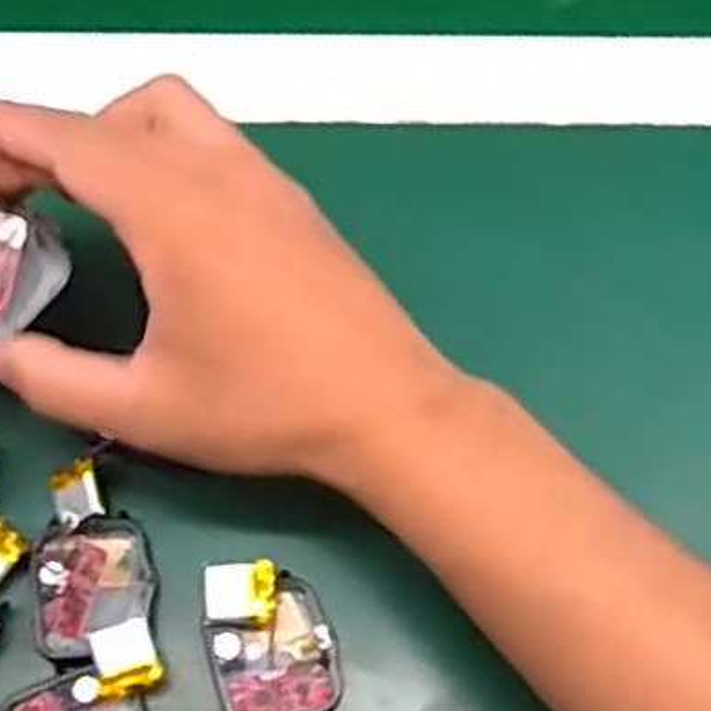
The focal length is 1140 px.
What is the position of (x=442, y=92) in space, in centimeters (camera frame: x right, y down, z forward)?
(3.3, -10.2, 45.1)

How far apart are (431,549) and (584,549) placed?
0.04 metres

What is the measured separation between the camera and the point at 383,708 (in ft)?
1.17

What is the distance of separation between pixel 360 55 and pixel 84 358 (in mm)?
200

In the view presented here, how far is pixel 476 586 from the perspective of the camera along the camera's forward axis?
11.84 inches

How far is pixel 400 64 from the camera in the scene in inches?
17.96

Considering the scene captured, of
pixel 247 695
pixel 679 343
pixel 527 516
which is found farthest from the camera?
pixel 679 343

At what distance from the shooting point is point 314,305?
12.05 inches

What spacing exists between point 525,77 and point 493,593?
23.3 centimetres

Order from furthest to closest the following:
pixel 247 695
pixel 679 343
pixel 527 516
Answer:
pixel 679 343 → pixel 247 695 → pixel 527 516

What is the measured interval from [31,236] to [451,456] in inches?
5.70

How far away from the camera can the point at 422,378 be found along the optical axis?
0.31 metres

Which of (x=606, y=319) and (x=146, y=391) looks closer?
(x=146, y=391)

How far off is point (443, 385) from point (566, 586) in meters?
0.06

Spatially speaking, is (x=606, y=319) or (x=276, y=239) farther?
(x=606, y=319)

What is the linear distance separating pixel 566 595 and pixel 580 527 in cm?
1.8

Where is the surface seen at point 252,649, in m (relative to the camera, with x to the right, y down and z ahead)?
(-0.032, 0.092, 0.354)

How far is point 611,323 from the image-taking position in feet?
1.39

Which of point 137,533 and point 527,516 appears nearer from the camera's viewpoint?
point 527,516

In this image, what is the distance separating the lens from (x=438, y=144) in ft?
1.46

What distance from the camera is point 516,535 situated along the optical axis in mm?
298

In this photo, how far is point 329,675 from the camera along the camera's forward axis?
1.144ft

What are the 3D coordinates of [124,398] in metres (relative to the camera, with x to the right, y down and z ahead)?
(-0.063, 0.012, 0.307)
